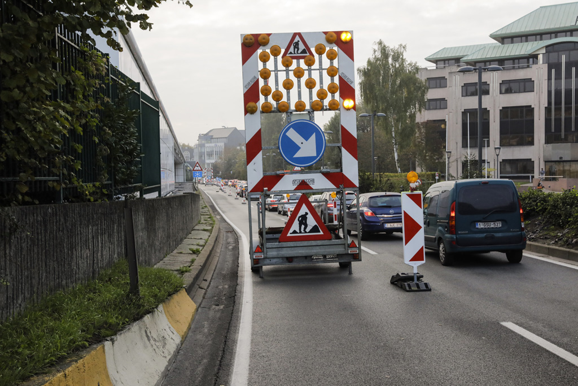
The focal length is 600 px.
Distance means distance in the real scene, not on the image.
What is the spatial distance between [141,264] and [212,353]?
3.75 m

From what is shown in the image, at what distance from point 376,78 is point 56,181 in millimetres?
63603

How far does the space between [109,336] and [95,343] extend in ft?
0.75

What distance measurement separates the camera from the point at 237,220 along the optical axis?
30.8 meters

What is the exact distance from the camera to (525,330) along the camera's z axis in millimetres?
6172

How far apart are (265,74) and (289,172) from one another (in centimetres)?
171

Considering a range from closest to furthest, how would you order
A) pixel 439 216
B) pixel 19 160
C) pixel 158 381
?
1. pixel 158 381
2. pixel 19 160
3. pixel 439 216

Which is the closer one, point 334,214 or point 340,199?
point 340,199

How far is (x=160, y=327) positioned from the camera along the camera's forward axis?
5.97 meters

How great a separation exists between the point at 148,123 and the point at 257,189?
14.0ft

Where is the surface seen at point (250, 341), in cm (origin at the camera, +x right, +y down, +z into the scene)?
(-39, 151, 612)

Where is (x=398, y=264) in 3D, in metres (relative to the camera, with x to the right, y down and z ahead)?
(2.20, 1.43, 12.06)

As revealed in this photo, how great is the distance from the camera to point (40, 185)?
6.40 metres

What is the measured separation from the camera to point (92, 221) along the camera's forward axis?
6.89m

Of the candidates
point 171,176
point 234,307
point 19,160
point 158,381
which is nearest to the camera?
point 158,381

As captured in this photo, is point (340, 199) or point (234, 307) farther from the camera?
point (340, 199)

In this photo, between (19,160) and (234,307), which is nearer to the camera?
(19,160)

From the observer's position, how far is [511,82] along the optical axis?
77.6 metres

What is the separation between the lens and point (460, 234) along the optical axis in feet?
37.2

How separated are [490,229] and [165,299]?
23.0ft

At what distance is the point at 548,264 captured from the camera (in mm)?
11164

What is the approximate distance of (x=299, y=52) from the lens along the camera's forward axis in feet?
33.2

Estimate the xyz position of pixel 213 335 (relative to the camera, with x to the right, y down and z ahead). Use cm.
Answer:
(-82, 153, 646)
